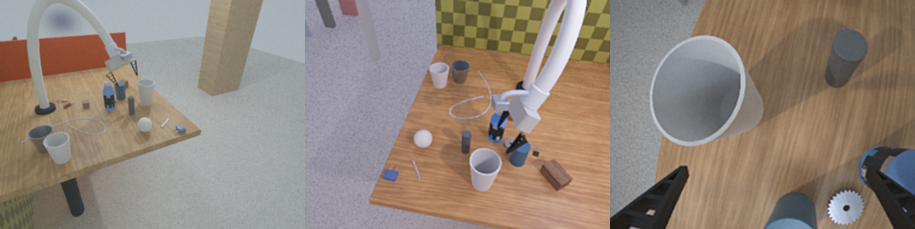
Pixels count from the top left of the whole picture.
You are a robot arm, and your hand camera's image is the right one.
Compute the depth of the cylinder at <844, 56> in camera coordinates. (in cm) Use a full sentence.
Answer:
The cylinder at <844, 56> sits 14.0 centimeters from the camera.
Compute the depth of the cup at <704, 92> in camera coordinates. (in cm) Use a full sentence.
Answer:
The cup at <704, 92> sits 21.1 centimeters from the camera.
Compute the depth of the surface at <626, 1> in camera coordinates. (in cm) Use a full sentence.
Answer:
The surface at <626, 1> sits 155.6 centimeters from the camera.
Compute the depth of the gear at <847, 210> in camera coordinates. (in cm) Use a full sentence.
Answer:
The gear at <847, 210> sits 19.2 centimeters from the camera.
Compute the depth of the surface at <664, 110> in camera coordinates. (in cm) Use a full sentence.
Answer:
The surface at <664, 110> sits 15.4 centimeters from the camera.
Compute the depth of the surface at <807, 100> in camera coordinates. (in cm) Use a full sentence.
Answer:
The surface at <807, 100> sits 23.0 centimeters from the camera.
